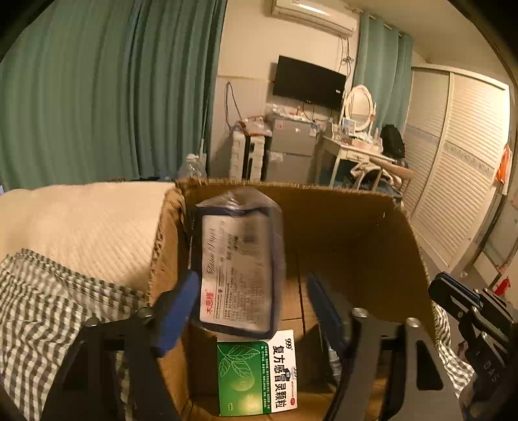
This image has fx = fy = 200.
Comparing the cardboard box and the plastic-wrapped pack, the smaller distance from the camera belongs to the plastic-wrapped pack.
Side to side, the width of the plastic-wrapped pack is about 8.0 centimeters.
